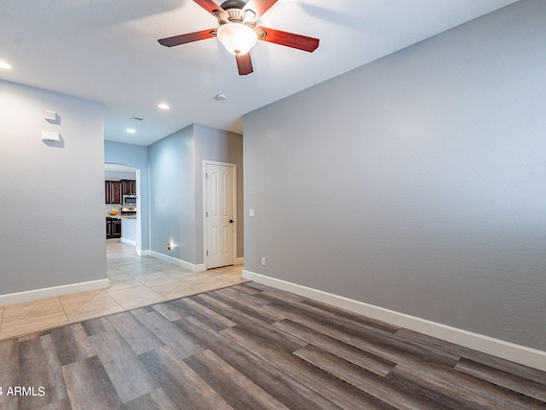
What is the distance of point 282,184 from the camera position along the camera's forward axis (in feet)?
12.9

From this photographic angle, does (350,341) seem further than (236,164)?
No

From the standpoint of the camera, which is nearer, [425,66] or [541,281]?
[541,281]

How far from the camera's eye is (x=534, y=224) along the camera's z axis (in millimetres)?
1966

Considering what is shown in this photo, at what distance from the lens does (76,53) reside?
109 inches

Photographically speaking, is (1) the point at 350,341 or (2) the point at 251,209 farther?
(2) the point at 251,209

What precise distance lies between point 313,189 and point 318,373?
2150mm

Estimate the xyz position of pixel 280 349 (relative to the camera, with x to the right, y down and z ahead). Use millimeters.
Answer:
(73, 1273, 2308)

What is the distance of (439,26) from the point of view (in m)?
2.31

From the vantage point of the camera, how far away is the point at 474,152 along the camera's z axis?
2.24 m

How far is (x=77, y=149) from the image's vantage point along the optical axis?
3949 mm

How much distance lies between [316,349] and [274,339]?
1.33 ft

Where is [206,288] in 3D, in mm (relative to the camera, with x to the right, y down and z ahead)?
(-1000, 1273, 4052)

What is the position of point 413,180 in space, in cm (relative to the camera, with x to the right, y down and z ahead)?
(143, -24, 261)

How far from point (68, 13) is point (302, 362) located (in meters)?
3.42

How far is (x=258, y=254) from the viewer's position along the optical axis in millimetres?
4357

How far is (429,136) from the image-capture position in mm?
2498

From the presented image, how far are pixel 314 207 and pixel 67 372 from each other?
2839 millimetres

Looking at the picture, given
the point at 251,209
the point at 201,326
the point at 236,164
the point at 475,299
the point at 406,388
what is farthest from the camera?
the point at 236,164

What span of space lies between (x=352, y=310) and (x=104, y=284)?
369cm

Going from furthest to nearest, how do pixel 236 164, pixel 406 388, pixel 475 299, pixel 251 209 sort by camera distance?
pixel 236 164
pixel 251 209
pixel 475 299
pixel 406 388

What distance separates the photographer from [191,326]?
2.78 metres

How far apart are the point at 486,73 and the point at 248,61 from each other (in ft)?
6.70
